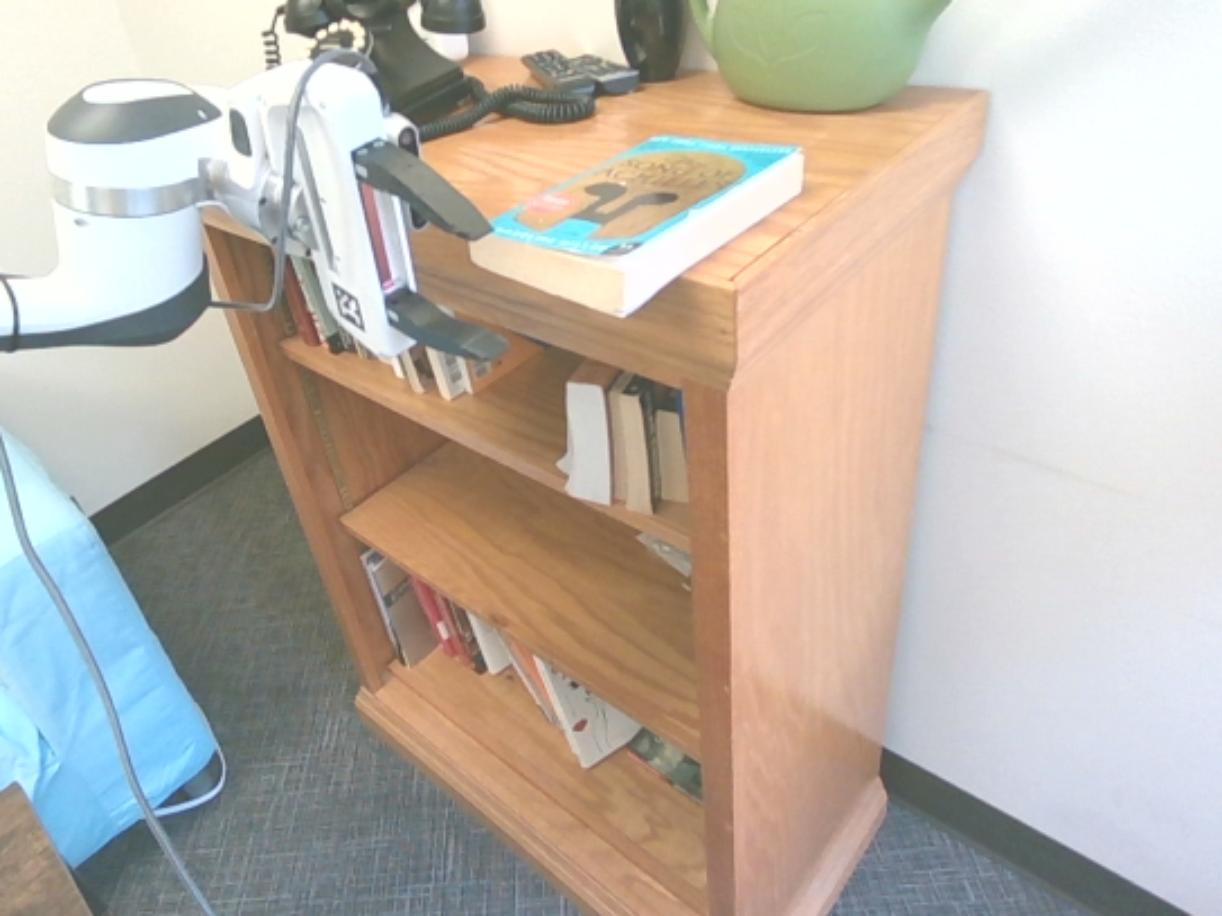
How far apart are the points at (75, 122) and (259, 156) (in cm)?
11.4
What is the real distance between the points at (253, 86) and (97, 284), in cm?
17.4
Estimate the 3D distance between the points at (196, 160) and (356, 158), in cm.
14.7
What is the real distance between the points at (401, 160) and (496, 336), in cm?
11.8
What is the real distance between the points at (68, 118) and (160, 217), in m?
0.079
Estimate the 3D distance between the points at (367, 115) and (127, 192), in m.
0.174
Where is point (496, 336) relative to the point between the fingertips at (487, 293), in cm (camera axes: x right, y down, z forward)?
0.5, 2.3, 3.3
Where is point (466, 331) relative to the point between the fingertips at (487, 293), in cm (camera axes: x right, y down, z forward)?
-1.4, 2.0, 3.9
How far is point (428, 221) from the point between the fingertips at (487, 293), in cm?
5.3
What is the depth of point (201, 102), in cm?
58.7
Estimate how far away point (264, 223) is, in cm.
58.0
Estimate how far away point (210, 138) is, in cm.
59.0
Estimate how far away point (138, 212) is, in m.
0.569
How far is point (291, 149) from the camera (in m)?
0.547
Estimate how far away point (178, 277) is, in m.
0.609
